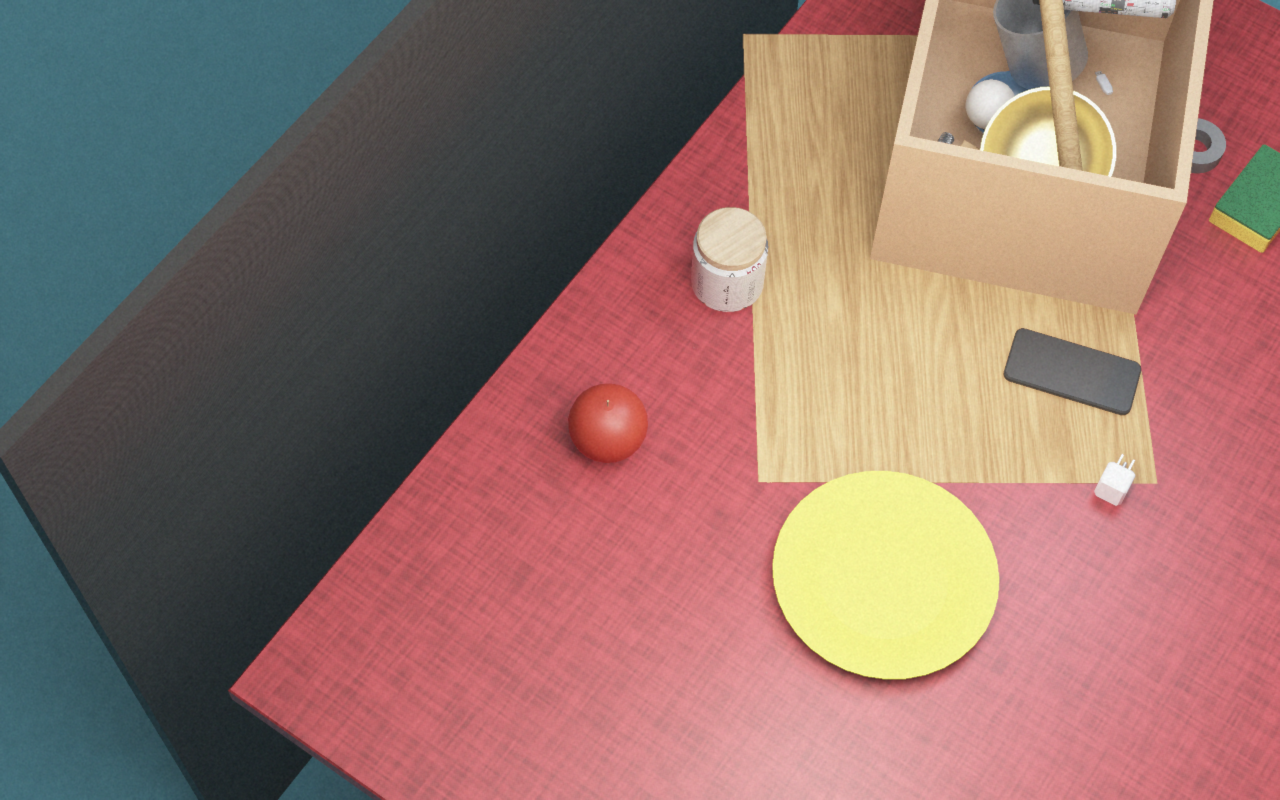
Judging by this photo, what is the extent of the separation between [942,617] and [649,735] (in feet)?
1.061

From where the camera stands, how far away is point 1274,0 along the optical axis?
3.608m

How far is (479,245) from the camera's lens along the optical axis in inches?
95.82

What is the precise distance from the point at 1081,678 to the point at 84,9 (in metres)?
2.325

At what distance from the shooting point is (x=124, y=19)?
355.5cm

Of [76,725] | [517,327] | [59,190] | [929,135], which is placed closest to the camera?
[929,135]

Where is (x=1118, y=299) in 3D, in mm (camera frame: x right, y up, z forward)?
(526, 110, 2202)

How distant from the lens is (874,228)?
226.9 cm

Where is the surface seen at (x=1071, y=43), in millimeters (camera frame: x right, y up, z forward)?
(487, 403, 2262)

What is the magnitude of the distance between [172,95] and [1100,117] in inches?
73.23

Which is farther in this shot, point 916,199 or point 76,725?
point 76,725

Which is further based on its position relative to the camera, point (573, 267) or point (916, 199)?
point (573, 267)

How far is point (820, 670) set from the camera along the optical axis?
201.6cm

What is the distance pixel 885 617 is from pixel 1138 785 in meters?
0.295

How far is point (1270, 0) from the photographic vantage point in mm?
3608

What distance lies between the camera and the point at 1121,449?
7.017ft

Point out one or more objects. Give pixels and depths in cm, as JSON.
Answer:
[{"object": "jar", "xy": [729, 259], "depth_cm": 213.1}, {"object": "phone", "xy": [1072, 371], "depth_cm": 217.4}]

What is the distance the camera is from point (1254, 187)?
2263 mm
